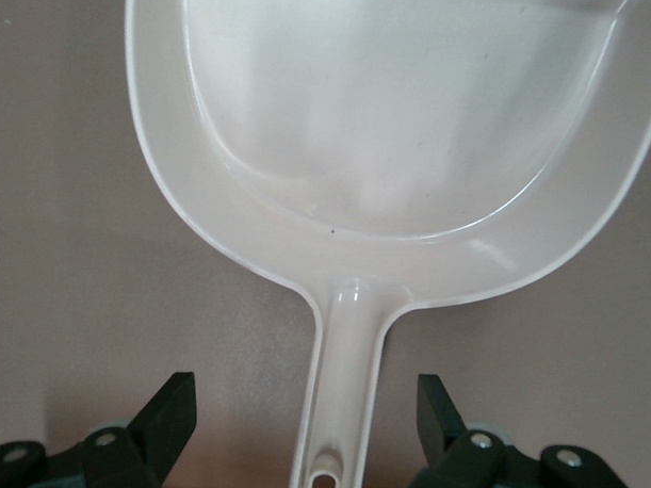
[request] Pick the nearer of the spot at pixel column 538, row 26 and the spot at pixel column 297, row 379.
[reply] The spot at pixel column 538, row 26
[request] Given 10cm, is the spot at pixel column 337, row 80 nearer the camera than that?
[reply] No
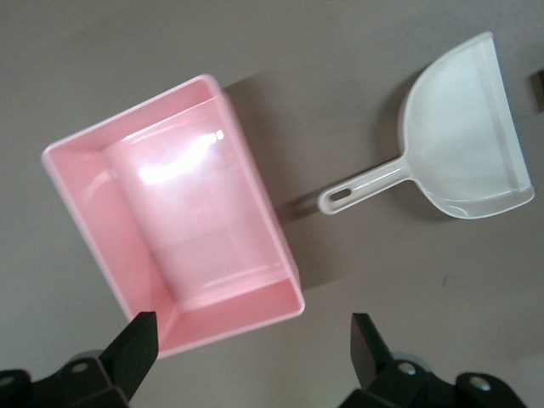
[request] Given 77cm, is the spot at pixel column 311, row 320 nearer the camera than that?
[reply] Yes
